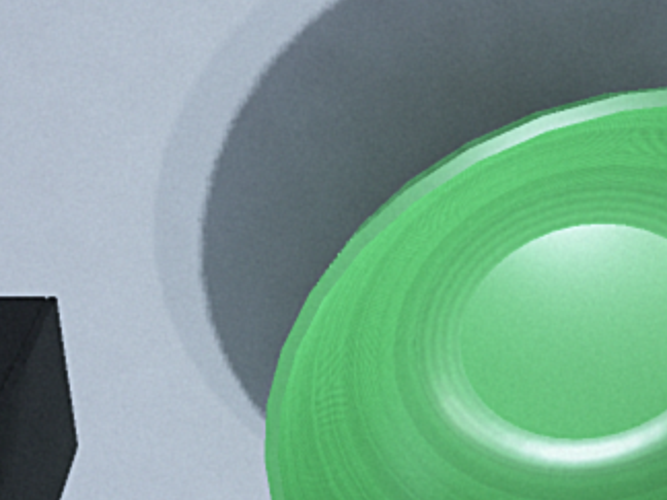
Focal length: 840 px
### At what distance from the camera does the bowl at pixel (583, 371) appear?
Depth: 23.1 cm.

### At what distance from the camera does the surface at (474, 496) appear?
Depth: 24.1 cm.

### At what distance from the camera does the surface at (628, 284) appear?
Depth: 21.9 cm.

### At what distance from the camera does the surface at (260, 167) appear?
Depth: 20.6 cm.

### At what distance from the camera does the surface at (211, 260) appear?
Depth: 21.8 cm.

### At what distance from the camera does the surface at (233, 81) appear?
Depth: 19.5 cm.

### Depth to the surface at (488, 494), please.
The camera is 24.2 cm from the surface at (488, 494).

